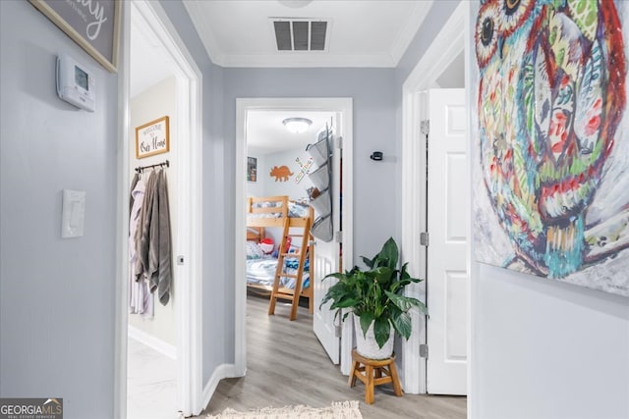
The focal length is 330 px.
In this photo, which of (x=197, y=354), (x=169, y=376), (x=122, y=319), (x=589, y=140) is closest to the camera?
(x=589, y=140)

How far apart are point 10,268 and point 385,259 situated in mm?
1903

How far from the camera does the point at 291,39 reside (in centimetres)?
222

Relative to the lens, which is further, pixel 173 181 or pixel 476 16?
pixel 173 181

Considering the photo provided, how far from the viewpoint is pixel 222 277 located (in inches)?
94.1

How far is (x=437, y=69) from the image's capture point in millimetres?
1854

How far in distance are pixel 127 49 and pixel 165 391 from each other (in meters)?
2.13

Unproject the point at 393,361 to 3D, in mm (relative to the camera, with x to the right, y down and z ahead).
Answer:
(519, 999, 2135)

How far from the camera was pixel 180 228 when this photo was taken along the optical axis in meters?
1.98

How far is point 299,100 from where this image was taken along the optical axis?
8.04 feet

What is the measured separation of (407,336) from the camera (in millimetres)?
1896

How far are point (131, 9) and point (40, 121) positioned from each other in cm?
73

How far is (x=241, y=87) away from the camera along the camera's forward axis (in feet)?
8.06

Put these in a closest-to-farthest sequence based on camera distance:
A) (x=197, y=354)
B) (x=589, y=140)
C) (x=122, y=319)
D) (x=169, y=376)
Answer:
(x=589, y=140), (x=122, y=319), (x=197, y=354), (x=169, y=376)

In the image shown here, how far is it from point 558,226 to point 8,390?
4.27ft

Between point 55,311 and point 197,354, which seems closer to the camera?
point 55,311

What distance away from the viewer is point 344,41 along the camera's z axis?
227cm

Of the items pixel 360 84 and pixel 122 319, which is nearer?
pixel 122 319

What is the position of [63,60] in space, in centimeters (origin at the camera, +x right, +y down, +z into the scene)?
(-62, -37, 81)

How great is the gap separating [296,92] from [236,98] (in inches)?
17.8

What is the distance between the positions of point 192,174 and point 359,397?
179cm

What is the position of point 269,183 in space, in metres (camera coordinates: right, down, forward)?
(-0.89, -0.53, 6.47)

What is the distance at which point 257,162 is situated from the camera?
21.3 ft
